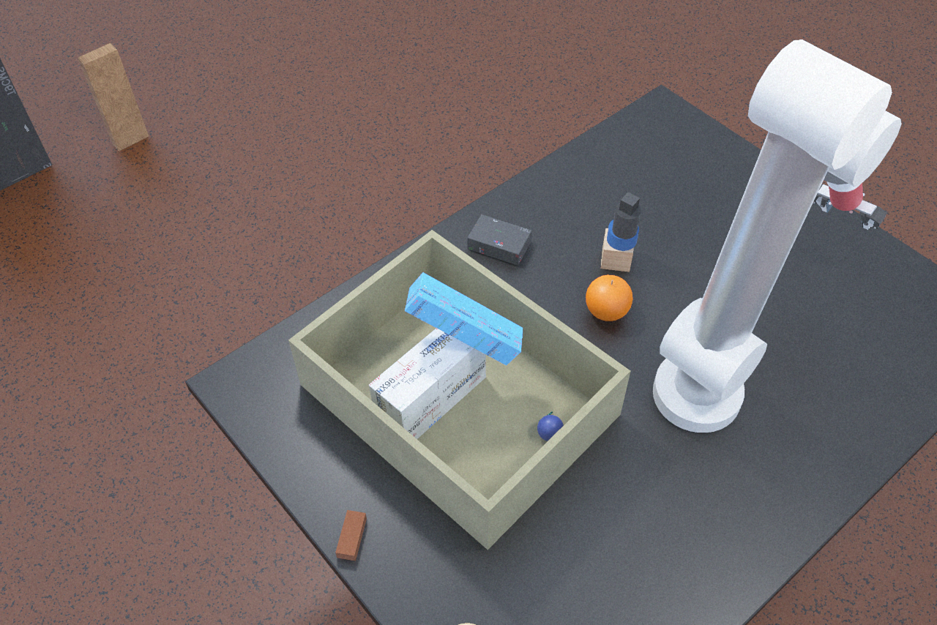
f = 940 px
[request] what is distance of point x=821, y=174 to the camera
I need it in centimeters.
[reply] 108 centimeters
[request] what's the real distance the ball at x=549, y=427 to the cylinder at x=625, y=223
I need it in centimeters.
[reply] 37 centimeters
[request] Which of point x=39, y=84 and the cylinder at x=625, y=223 is at the greater distance from the camera?
[reply] Point x=39, y=84
[request] I want to know how far the ball at x=549, y=427 is from the camera. I need it in centimeters.
[reply] 138 centimeters
[request] Quick one: point x=525, y=270 or point x=206, y=167, which is farther out from the camera?
[reply] Point x=206, y=167
[request] How far back from the lens is the box at x=499, y=239 in centimeters?
[reply] 162 centimeters
[request] Compute the depth of point x=540, y=369 in camera coordinates. I need it in centimeters.
[reply] 148 centimeters
[request] How far is point x=397, y=344 from me, looking through this camera in centimeters?
[reply] 151 centimeters
